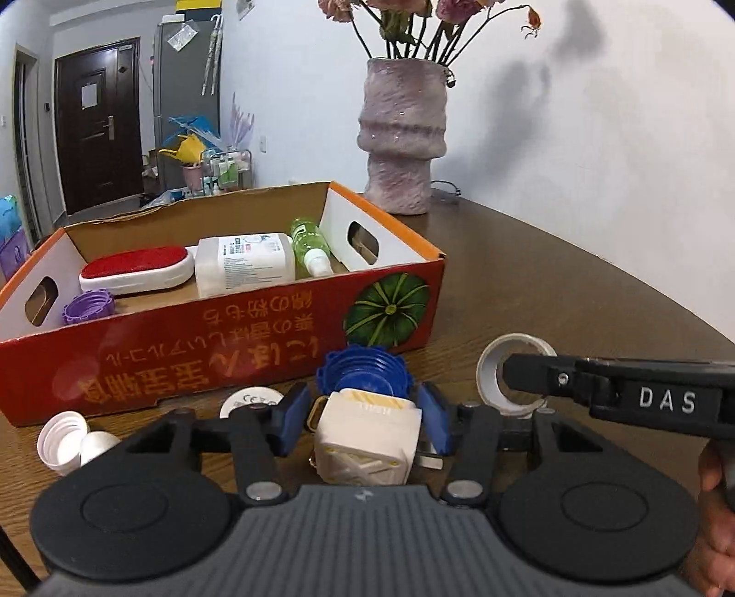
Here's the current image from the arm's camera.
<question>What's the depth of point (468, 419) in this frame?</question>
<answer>100 mm.</answer>
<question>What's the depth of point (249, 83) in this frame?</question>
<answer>1596 mm.</answer>
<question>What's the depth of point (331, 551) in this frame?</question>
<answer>44 mm.</answer>
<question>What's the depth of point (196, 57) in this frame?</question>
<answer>1939 mm.</answer>
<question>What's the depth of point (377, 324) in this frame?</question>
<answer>212 mm.</answer>
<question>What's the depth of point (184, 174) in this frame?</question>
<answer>2276 mm.</answer>
